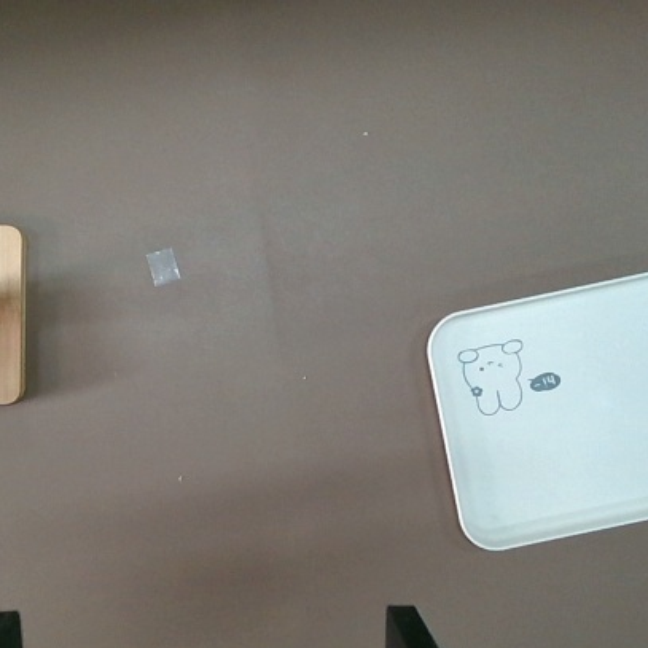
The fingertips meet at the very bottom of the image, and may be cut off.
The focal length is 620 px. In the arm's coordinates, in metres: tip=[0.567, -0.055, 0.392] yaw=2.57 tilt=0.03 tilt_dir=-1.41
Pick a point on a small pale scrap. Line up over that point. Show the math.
Small pale scrap: at (163, 261)
Spot straight below the gripper: (245, 430)
Gap right in the image ≈ -0.070 m
Gap up in the image ≈ 0.152 m
Image right, in the arm's axes = (cos(yaw), sin(yaw)) = (cos(2.57), sin(2.57)) = (-0.841, 0.541)
Image up, in the arm's axes = (-sin(yaw), cos(yaw)) = (-0.541, -0.841)
Move = gap right × image right + gap up × image up = -0.070 × (-0.841, 0.541) + 0.152 × (-0.541, -0.841) = (-0.023, -0.166) m
New position = tip + move = (0.567, -0.055) + (-0.023, -0.166) = (0.544, -0.221) m
Length of the move = √((-0.023)² + (-0.166)²) = 0.168 m
Lined up before moving (within 0.02 m)? 0.168 ≥ 0.02, so no
